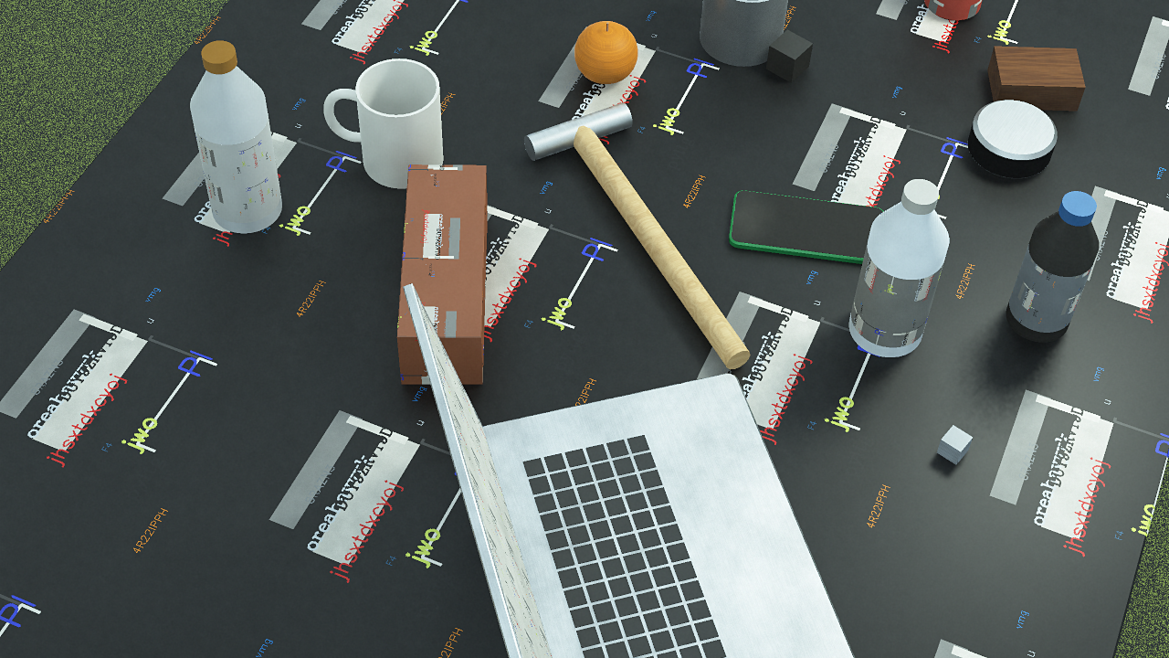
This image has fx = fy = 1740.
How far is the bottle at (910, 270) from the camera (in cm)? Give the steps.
True size ≈ 6.8 cm
Opposite edges: (864, 257), (939, 278)
Size in pixels = √((939 − 864)² + (278 − 257)²) = 78 px
Depth = focal length × true size ÷ size in pixels = 1740 × 6.8 ÷ 78 = 151.7 cm
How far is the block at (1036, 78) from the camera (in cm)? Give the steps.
True size ≈ 9.5 cm
Opposite edges: (989, 77), (1083, 79)
Size in pixels = √((1083 − 989)² + (79 − 77)²) = 94 px
Depth = focal length × true size ÷ size in pixels = 1740 × 9.5 ÷ 94 = 175.9 cm
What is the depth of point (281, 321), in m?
1.627
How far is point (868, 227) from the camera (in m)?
1.708
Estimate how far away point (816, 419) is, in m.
1.573
